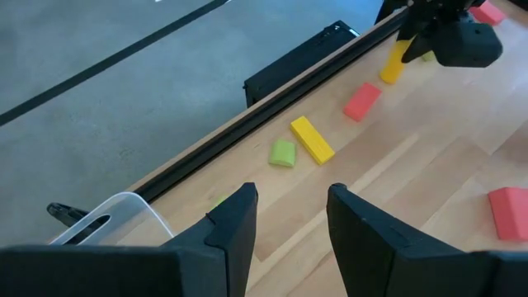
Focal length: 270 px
Does the green block at (282, 153) stretch wider than 0.76 inches? Write 1 for yes and 0 for no. 1
Report the depth value at the yellow block at (312, 139). In inches, please. A rough figure will do. 15
